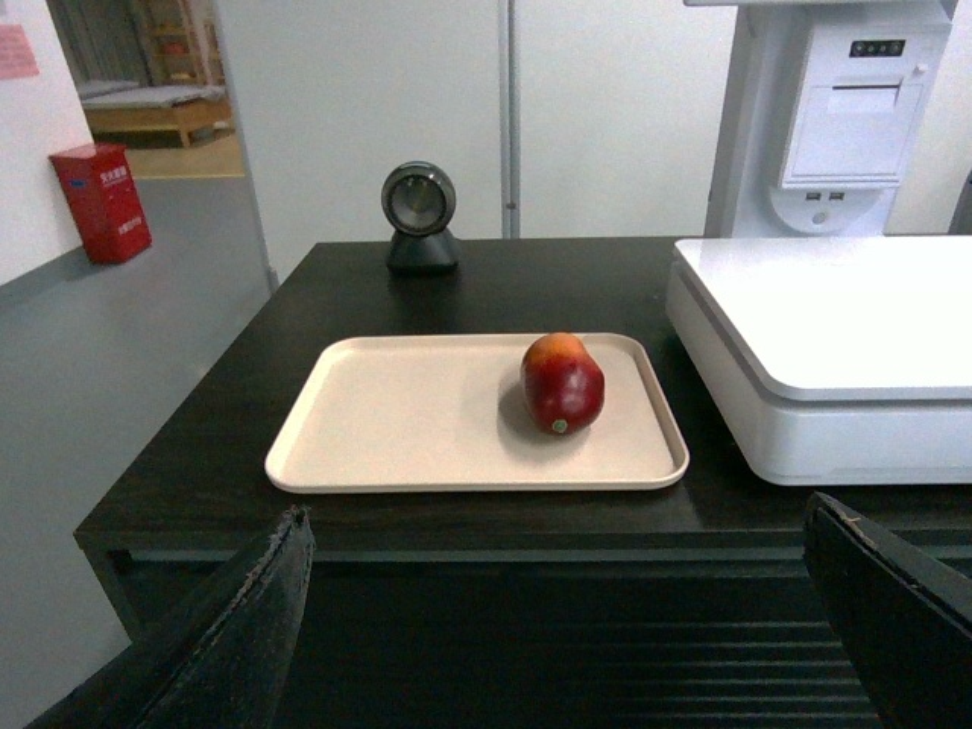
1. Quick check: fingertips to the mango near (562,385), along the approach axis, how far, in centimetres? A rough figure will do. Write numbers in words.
thirty-one centimetres
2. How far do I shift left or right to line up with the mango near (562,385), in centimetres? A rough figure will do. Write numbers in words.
right: four centimetres
